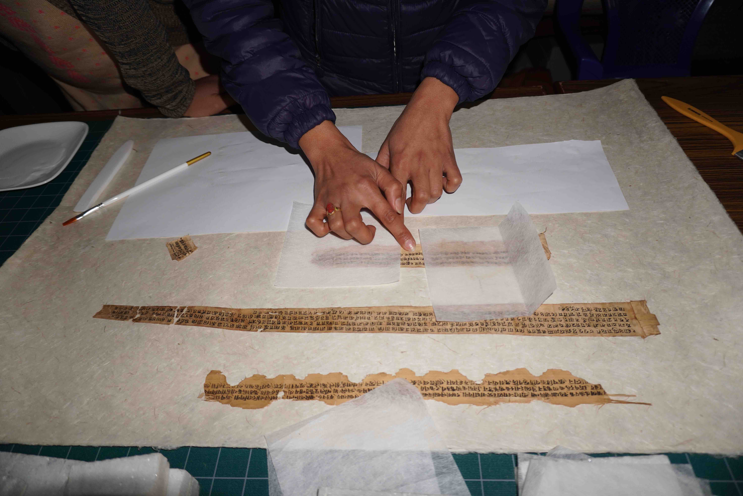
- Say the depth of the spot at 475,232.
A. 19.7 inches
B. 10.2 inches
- A
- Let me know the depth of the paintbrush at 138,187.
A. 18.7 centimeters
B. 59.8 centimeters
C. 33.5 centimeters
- B
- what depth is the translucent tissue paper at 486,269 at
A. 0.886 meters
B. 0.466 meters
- B
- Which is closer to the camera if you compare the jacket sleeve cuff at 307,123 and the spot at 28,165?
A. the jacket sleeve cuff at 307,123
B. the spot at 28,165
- A
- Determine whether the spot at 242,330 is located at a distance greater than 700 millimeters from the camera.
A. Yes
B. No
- B
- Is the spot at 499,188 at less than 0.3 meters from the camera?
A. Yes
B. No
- B
